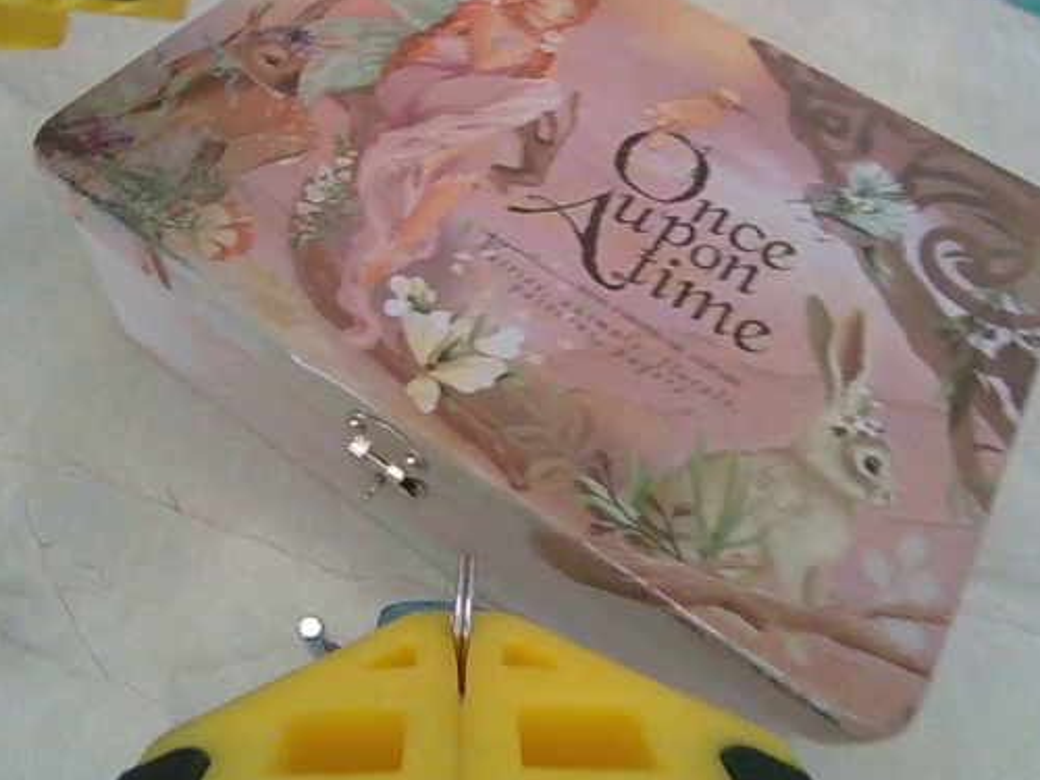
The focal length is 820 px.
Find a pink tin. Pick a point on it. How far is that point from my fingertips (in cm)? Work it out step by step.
Where the fingertips would meet: pixel (461, 660), depth ~ 9.3 cm
Pink tin: pixel (654, 323), depth ~ 20.1 cm
Ahead = object depth - fingertip depth = 20.1 - 9.3 = 10.8 cm
Right of the fingertips ~ 4.9 cm
Down from the fingertips ~ -4.2 cm
Straight-line distance = sqrt(ahead**2 + right**2 + down**2) = sqrt(10.8**2 + 4.9**2 + (-4.2)**2) = 12.6 cm
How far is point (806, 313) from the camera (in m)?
0.207
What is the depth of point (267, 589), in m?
0.243
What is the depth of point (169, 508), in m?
0.251
